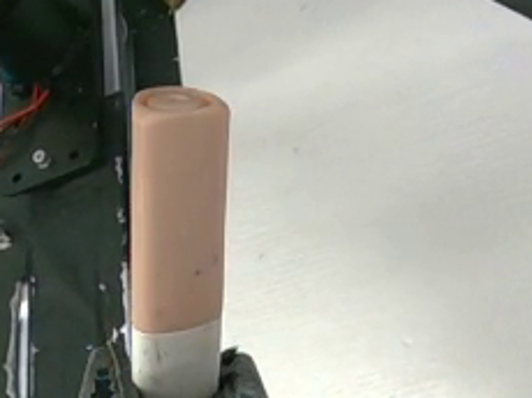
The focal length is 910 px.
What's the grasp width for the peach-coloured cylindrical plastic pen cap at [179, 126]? 1.1 cm.
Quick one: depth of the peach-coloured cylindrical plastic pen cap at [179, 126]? 10.5 cm.
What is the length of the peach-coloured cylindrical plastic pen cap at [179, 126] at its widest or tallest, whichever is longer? 3.1 cm.
